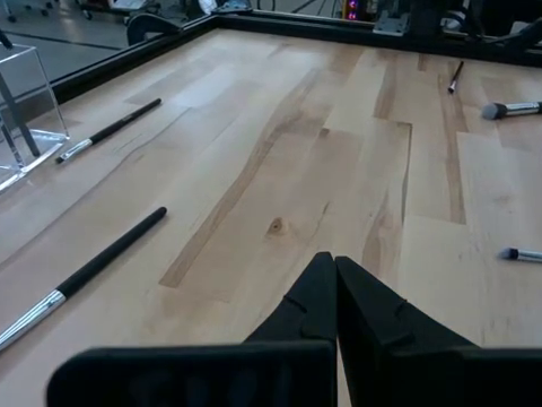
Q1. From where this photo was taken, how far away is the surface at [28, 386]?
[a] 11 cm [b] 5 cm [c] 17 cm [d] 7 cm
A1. c

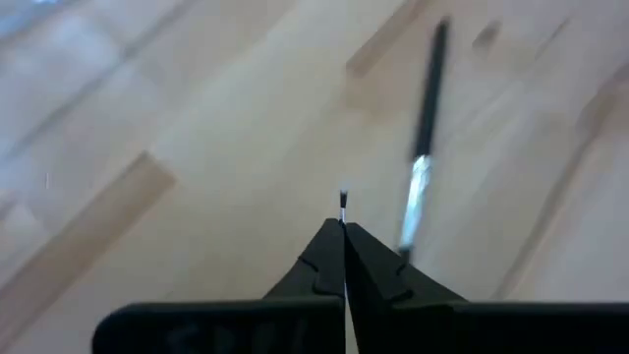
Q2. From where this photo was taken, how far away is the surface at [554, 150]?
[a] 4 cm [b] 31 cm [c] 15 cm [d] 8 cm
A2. c

